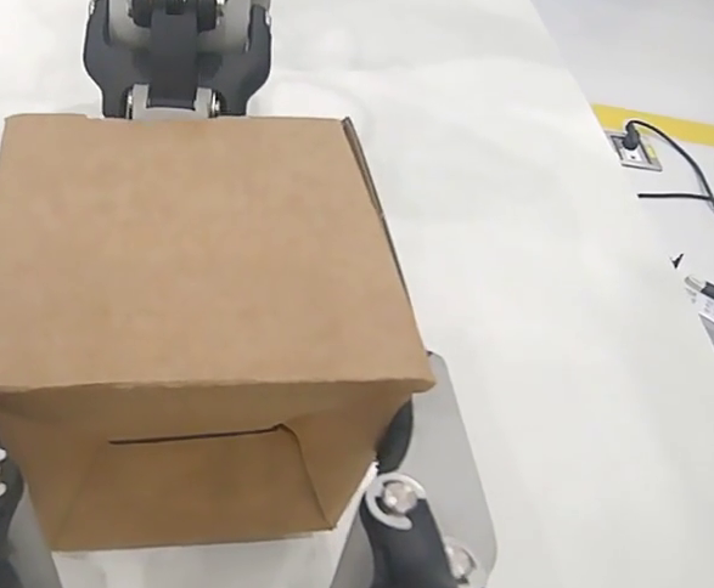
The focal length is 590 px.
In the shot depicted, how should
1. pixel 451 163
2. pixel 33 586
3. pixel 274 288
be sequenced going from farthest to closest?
1. pixel 451 163
2. pixel 274 288
3. pixel 33 586

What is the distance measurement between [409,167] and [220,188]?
18.9 centimetres

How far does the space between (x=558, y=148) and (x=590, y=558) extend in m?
0.224

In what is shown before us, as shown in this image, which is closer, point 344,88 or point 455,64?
point 344,88

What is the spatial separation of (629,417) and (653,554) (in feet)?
0.169

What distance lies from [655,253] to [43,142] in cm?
27.8

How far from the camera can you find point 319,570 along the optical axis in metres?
0.160

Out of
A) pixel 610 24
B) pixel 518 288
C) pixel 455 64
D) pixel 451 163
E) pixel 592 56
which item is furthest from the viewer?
pixel 610 24

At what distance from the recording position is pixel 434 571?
0.082 m

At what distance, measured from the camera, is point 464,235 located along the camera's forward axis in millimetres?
279

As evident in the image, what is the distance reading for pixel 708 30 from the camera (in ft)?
7.244

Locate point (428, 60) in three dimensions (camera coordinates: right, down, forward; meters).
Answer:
(0.040, -0.137, 0.378)

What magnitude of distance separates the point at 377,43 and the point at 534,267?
18.2 centimetres

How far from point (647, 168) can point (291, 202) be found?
1.606 metres

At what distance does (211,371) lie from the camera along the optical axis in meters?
0.093

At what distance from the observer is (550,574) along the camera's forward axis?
0.602 feet

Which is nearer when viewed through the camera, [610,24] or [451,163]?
[451,163]

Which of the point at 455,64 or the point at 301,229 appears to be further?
the point at 455,64

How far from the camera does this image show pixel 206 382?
91mm

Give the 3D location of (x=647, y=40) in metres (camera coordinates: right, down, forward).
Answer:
(0.853, -0.754, 2.051)

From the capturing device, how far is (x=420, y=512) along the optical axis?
0.296 ft

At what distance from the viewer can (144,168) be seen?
0.120 meters

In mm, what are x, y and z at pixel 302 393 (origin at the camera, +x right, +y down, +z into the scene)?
(-9, 17, 99)
